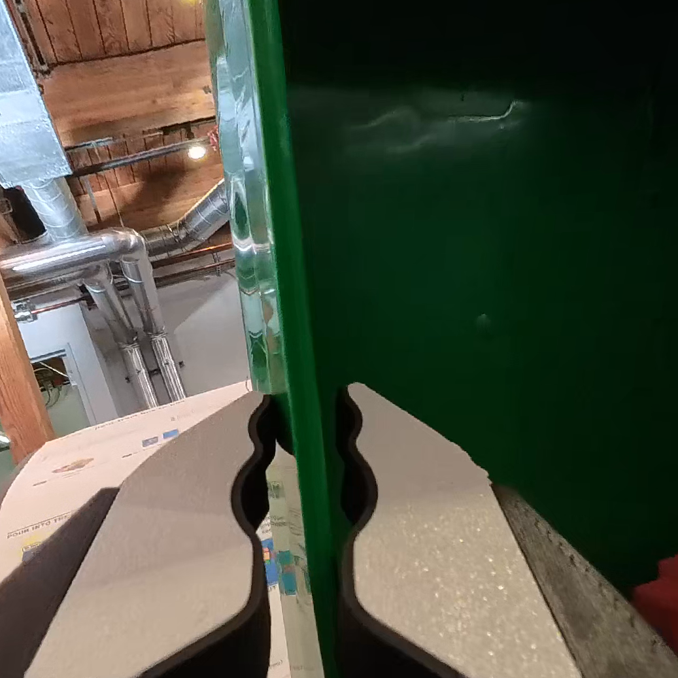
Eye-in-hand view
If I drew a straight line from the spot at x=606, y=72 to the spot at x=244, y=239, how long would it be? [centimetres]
18.6
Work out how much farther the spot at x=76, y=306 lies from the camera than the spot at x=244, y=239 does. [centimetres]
382.0
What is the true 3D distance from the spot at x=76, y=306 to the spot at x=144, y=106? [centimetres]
159.4
